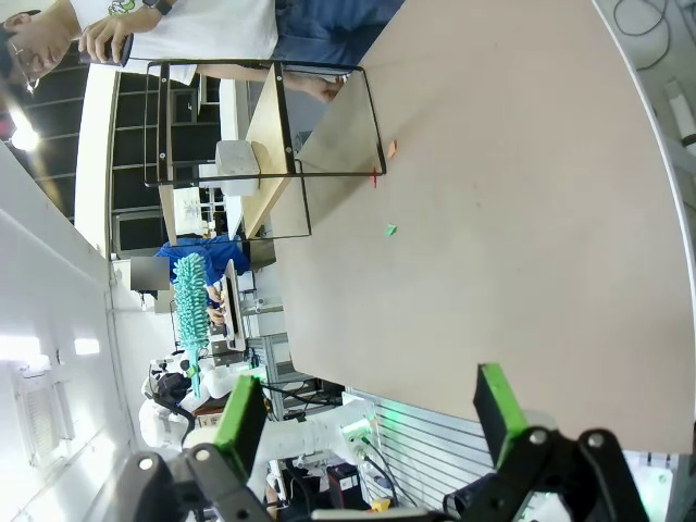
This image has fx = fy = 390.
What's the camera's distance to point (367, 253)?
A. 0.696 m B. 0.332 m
A. 0.696 m
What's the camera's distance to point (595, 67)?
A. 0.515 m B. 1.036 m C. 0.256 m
C. 0.256 m
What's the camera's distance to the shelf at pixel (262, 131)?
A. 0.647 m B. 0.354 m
A. 0.647 m
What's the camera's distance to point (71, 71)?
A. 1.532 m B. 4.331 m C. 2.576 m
B. 4.331 m
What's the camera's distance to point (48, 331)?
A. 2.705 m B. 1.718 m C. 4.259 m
A. 2.705 m
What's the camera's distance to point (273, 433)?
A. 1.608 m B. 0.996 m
B. 0.996 m
